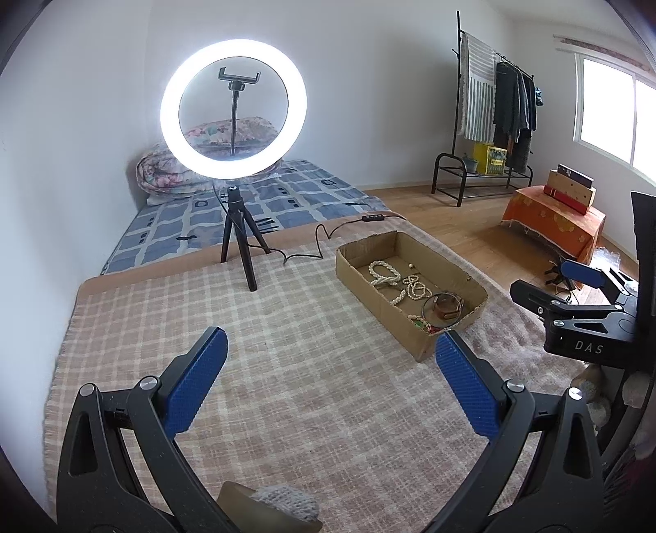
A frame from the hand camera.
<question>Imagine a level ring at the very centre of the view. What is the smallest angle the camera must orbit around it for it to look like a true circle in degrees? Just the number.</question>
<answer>56</answer>
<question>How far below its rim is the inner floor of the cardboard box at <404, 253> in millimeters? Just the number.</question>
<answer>58</answer>
